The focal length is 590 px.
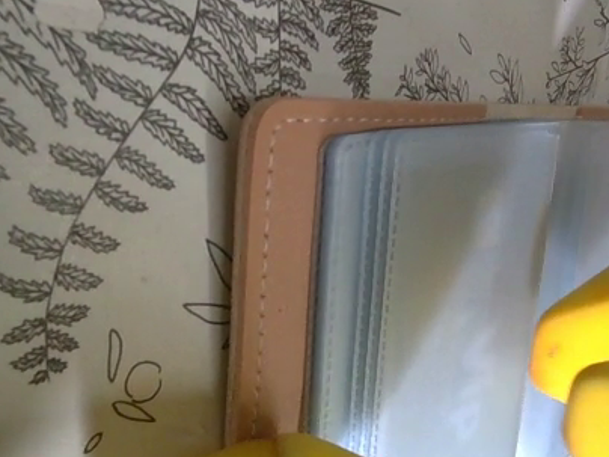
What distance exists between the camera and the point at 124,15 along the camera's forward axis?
0.067 metres

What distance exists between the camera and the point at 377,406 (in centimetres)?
10.2

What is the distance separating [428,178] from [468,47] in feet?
0.112

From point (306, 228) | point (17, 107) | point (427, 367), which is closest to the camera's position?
point (17, 107)

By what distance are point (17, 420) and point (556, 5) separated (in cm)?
13.8

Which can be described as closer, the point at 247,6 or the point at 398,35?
the point at 247,6

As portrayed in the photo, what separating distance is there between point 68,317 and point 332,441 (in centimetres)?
5.0

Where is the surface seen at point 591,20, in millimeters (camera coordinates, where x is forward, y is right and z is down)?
(154, 72, -52)

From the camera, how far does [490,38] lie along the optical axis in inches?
4.80

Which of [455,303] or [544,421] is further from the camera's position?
[544,421]

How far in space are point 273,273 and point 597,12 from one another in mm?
122

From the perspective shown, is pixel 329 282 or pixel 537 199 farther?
pixel 537 199

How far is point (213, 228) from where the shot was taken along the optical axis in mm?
81

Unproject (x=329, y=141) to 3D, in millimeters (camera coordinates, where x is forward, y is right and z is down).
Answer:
(85, 3, -12)

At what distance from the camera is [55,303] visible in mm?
67

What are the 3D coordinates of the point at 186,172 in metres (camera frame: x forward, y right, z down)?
(0.076, -0.016, -0.007)

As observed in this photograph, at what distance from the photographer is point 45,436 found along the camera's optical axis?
6.9 cm

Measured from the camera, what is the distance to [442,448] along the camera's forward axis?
11.9 centimetres

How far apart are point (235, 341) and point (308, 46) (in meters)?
0.045

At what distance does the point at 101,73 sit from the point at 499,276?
88 mm

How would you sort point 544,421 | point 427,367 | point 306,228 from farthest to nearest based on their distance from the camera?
point 544,421
point 427,367
point 306,228

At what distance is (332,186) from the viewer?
0.086 metres

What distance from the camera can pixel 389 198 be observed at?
9.3 cm
